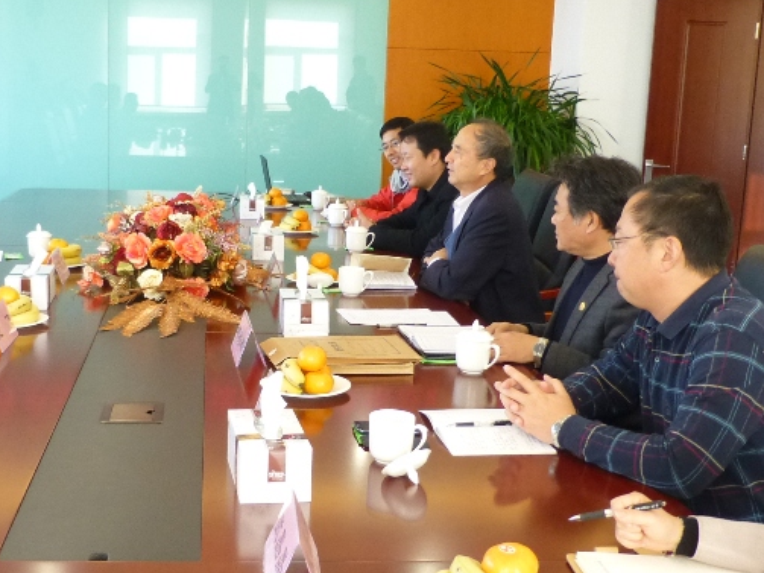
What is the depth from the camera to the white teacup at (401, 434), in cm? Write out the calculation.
Edges: (369, 437), (426, 437)
Real size parallel to the image plane ≈ 11.4 cm
Size in the image = 426 − 369 = 57 px
Focal length ≈ 1080 px
Depth = focal length × real size ÷ size in the image = 1080 × 11.4 ÷ 57 = 216.0 cm
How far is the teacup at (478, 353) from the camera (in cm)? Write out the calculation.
Edges: (475, 326), (475, 375)
Real size parallel to the image plane ≈ 12.3 cm
Size in the image = 375 − 326 = 49 px
Depth = focal length × real size ÷ size in the image = 1080 × 12.3 ÷ 49 = 271.1 cm
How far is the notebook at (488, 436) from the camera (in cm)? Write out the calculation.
Edges: (420, 411), (555, 452)
Real size parallel to the image plane ≈ 29.8 cm
Size in the image = √((555 − 420)² + (452 − 411)²) = 141 px
Depth = focal length × real size ÷ size in the image = 1080 × 29.8 ÷ 141 = 228.3 cm
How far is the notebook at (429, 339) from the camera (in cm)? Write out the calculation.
Edges: (398, 327), (460, 329)
Real size parallel to the image plane ≈ 18.0 cm
Size in the image = √((460 − 398)² + (329 − 327)²) = 62 px
Depth = focal length × real size ÷ size in the image = 1080 × 18.0 ÷ 62 = 313.5 cm
